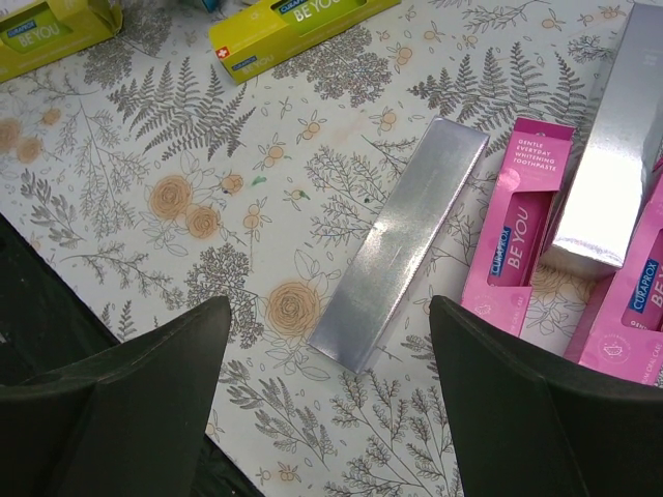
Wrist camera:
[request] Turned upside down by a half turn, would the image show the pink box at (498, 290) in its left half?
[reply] Yes.
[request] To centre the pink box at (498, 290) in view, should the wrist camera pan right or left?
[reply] Right.
